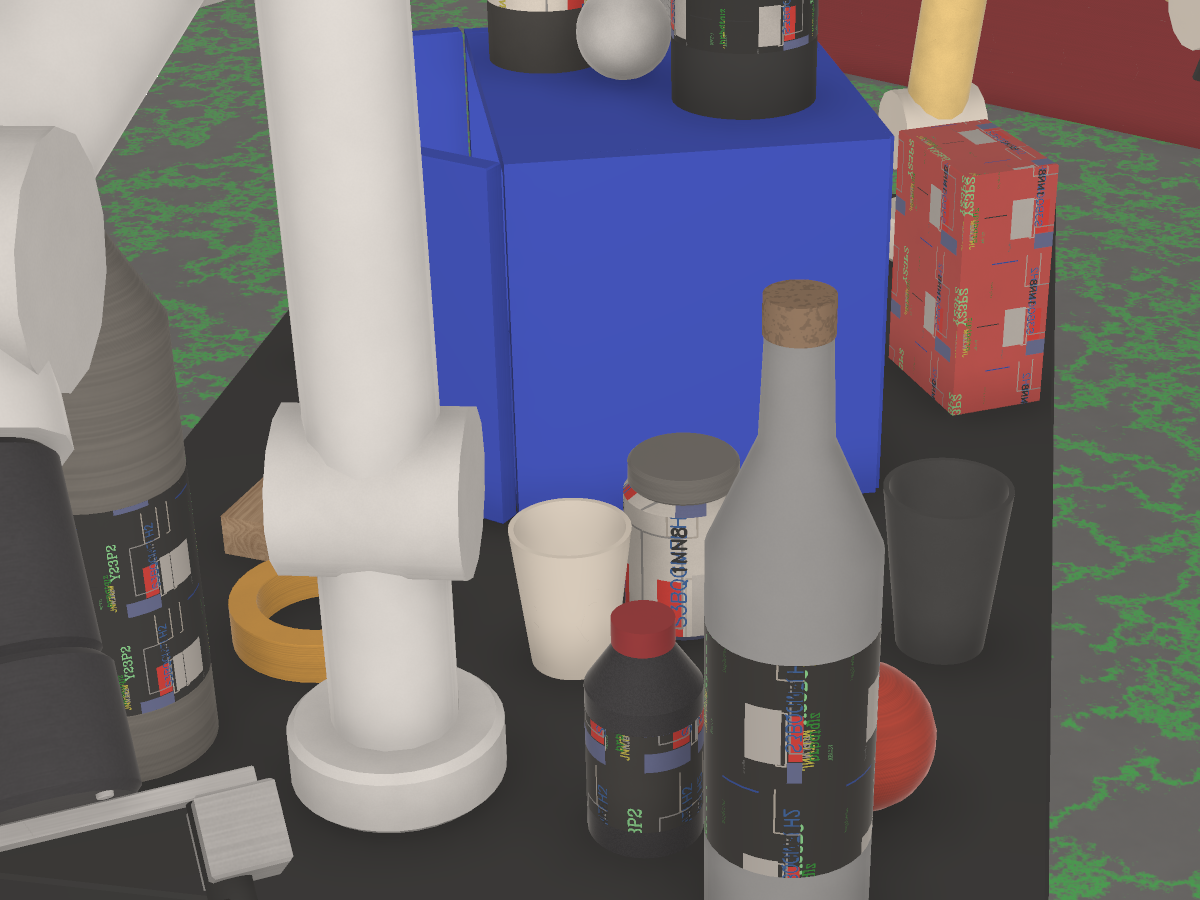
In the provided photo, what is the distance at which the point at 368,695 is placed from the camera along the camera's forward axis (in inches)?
40.05

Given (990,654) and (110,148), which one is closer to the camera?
(110,148)

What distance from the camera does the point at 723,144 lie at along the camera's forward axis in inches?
47.92

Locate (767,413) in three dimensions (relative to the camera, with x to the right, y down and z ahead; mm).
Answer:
(68, -15, 860)

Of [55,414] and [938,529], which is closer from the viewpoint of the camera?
[55,414]

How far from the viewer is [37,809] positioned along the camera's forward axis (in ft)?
1.963

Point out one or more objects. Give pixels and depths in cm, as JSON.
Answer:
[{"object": "box", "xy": [971, 264], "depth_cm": 137.0}, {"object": "bottle", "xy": [792, 635], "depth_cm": 87.4}]

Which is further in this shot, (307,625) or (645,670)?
(307,625)

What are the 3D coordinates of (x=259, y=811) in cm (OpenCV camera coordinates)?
(-9.9, 10.5, 61.6)

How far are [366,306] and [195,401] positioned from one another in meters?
2.337

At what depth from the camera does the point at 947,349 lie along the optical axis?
1407 millimetres

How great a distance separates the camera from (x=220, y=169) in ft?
13.499

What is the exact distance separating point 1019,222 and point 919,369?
136 millimetres

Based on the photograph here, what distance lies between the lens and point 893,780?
3.292 ft

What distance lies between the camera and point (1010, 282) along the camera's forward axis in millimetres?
1385

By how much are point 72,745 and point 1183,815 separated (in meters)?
1.849

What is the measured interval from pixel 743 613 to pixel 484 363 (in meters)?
0.411

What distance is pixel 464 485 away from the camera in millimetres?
973
